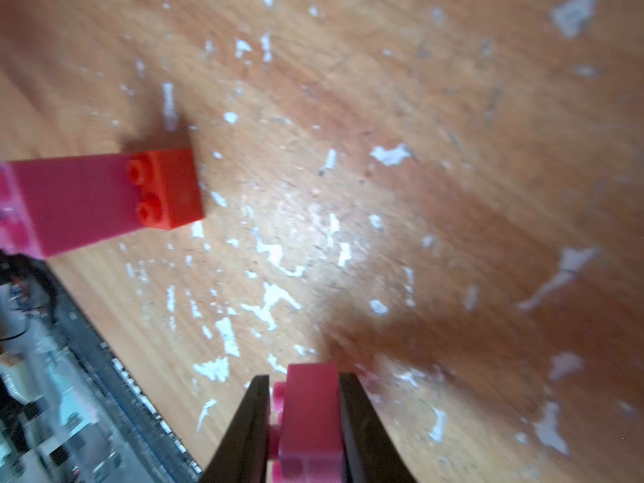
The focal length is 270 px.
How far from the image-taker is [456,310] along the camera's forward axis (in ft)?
0.29

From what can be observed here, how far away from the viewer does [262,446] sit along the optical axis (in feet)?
0.24

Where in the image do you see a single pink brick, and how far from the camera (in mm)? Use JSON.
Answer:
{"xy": [309, 417], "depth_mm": 82}

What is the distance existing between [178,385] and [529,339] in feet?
0.71

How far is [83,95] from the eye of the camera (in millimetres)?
150

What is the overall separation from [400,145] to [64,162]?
117 millimetres

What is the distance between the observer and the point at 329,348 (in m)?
0.12

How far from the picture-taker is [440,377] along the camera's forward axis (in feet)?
0.33

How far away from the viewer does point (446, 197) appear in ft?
0.27

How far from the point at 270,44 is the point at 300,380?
10.8 centimetres

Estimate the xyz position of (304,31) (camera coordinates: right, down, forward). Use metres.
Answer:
(-0.006, -0.063, 0.085)

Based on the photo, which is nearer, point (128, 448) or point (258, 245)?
point (258, 245)

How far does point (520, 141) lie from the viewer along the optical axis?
0.232ft

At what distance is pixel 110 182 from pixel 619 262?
162 mm

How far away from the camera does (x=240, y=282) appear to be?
0.13 m

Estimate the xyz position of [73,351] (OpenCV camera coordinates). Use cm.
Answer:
(-29.6, 12.2, 30.4)

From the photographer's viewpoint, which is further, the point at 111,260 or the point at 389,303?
the point at 111,260

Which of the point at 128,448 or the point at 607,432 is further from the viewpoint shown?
the point at 128,448
